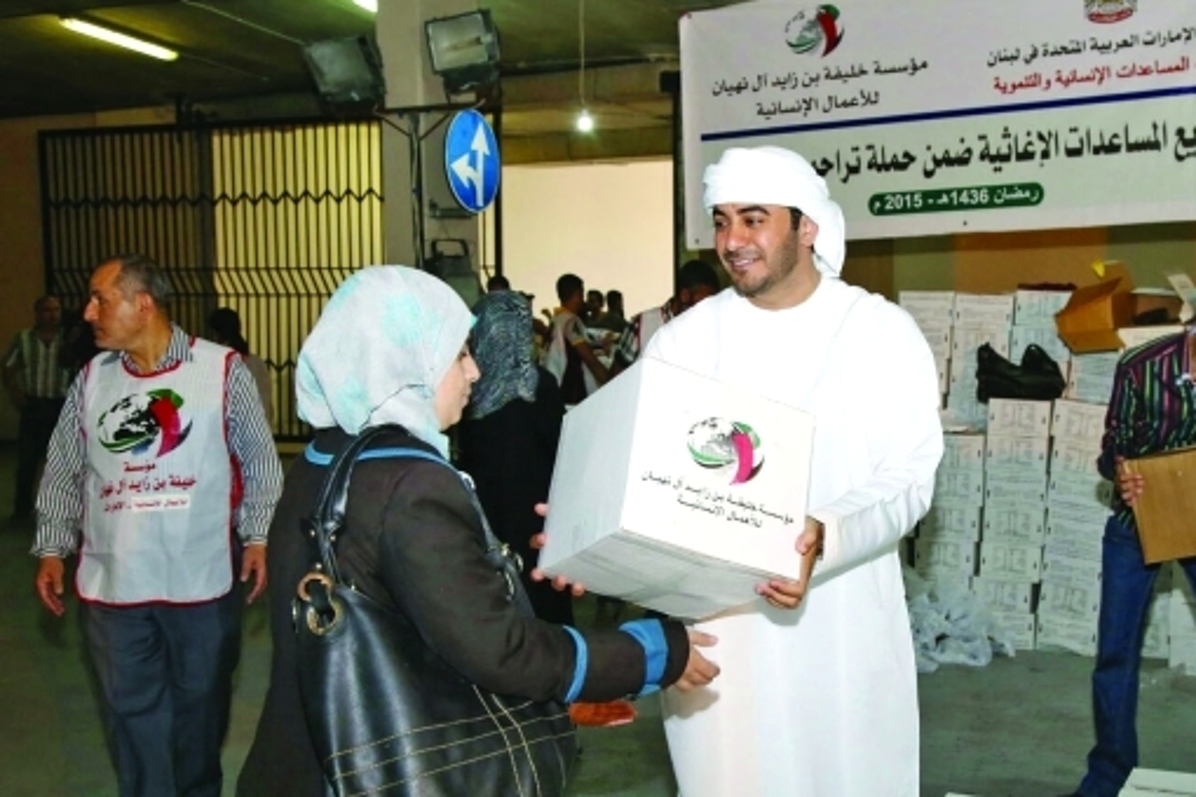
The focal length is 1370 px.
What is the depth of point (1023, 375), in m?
5.926
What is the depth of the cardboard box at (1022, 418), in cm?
594.3
